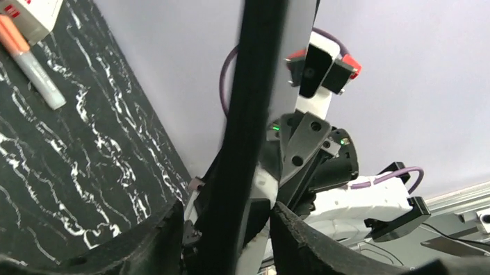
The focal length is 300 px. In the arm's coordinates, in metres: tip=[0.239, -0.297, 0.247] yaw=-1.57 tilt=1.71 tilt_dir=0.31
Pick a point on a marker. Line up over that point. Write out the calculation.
Marker: at (1, 24)
Going straight down, the gripper lands: left of the picture
Gap right in the picture ≈ -0.166 m (measured in the arm's xy plane; from this camera angle, the point appears right of the landing spot)
Gap up in the picture ≈ 0.257 m
Picture right, in the arm's axes = (cos(yaw), sin(yaw)) = (cos(-1.57), sin(-1.57)) = (0.001, -1.000)
Picture up, in the arm's axes = (-sin(yaw), cos(yaw)) = (1.000, 0.001)
Move = gap right · picture right + gap up · picture up = -0.166 · (0.001, -1.000) + 0.257 · (1.000, 0.001) = (0.257, 0.166) m
Target = tip + move = (0.239, -0.297) + (0.257, 0.166) = (0.496, -0.131) m
Length of the move = √(0.257² + 0.166²) = 0.306 m
Lined up before moving (within 0.02 m)? 0.306 ≥ 0.02, so no
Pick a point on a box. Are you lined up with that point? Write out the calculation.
Box: at (42, 19)
Going straight down, the gripper lands: left of the picture
Gap right in the picture ≈ -0.159 m (measured in the arm's xy plane; from this camera angle, the point appears right of the landing spot)
Gap up in the picture ≈ 0.306 m
Picture right, in the arm's axes = (cos(yaw), sin(yaw)) = (cos(-1.57), sin(-1.57)) = (0.001, -1.000)
Picture up, in the arm's axes = (-sin(yaw), cos(yaw)) = (1.000, 0.001)
Move = gap right · picture right + gap up · picture up = -0.159 · (0.001, -1.000) + 0.306 · (1.000, 0.001) = (0.306, 0.159) m
Target = tip + move = (0.239, -0.297) + (0.306, 0.159) = (0.545, -0.138) m
Length of the move = √(0.306² + 0.159²) = 0.345 m
Lined up (within 0.02 m)? 0.345 ≥ 0.02, so no
